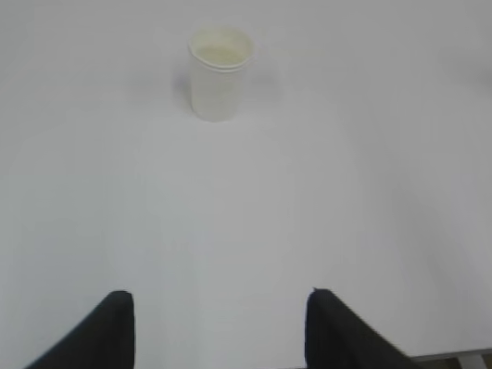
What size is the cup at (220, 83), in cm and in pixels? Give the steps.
True span ≈ 9.9 cm
Opposite edges: (220, 27), (220, 120)
Span in pixels = 120 - 27 = 93 px
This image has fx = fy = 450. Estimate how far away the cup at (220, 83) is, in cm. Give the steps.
Distance = focal length · true span / span in pixels = 450 · 9.9 / 93 = 47.9 cm
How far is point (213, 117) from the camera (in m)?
0.52
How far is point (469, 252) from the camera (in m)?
0.44
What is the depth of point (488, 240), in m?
0.45
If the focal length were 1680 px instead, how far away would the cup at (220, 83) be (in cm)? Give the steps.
Distance = focal length · true span / span in pixels = 1680 · 9.9 / 93 = 178.8 cm
